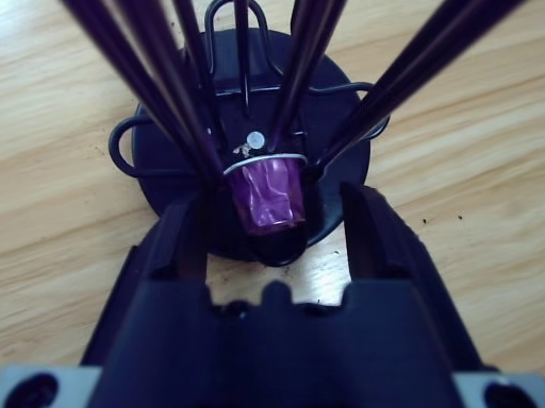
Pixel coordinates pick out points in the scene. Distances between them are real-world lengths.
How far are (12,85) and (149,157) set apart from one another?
0.254ft

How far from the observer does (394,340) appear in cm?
5.0

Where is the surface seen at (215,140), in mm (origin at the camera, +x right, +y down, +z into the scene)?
(-26, -29, 146)

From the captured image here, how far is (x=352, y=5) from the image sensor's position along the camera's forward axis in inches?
6.53

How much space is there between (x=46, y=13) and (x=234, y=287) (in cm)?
16.3

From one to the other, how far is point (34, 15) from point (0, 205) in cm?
9.4

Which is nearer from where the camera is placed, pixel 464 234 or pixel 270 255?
pixel 270 255

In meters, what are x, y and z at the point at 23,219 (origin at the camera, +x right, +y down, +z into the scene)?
(-0.115, 0.007, 0.146)

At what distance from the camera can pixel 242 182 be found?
0.375 ft

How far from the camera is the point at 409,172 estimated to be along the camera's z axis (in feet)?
0.526

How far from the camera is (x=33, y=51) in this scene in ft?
0.500

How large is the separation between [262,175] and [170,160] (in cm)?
5.5

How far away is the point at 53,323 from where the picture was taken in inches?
5.64

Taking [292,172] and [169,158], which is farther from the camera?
[169,158]

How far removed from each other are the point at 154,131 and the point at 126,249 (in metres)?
0.057

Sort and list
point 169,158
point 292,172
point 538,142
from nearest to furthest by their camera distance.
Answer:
1. point 292,172
2. point 169,158
3. point 538,142

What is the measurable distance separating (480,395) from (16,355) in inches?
7.08

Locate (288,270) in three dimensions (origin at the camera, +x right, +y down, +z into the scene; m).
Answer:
(0.008, 0.032, 0.153)

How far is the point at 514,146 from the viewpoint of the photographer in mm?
165

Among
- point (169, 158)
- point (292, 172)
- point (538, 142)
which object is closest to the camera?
point (292, 172)

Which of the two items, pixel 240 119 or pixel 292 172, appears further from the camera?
pixel 240 119

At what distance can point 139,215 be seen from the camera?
15.0 centimetres

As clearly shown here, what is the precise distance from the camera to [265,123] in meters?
0.150
